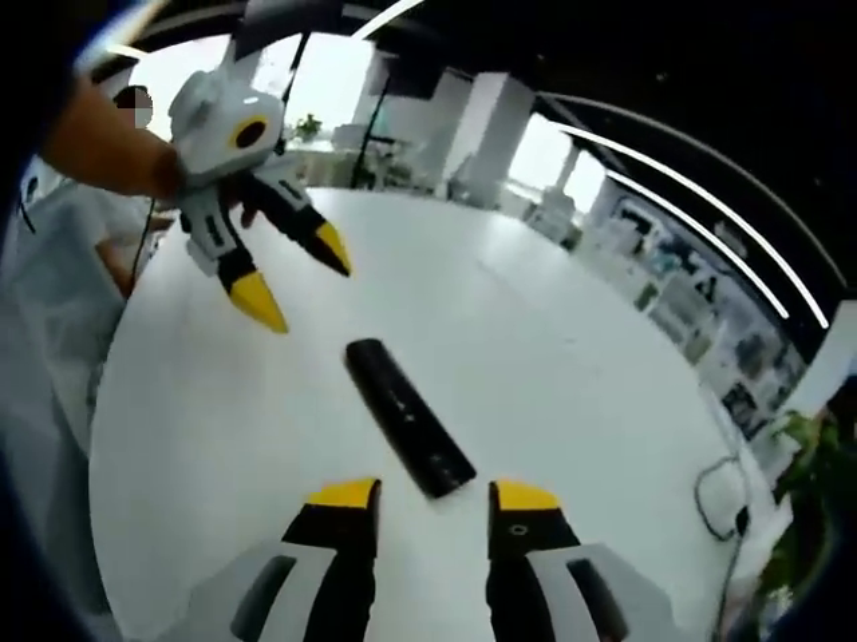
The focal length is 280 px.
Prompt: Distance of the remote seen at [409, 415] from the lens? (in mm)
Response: about 205 mm

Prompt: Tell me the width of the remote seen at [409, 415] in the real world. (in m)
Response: about 0.038 m

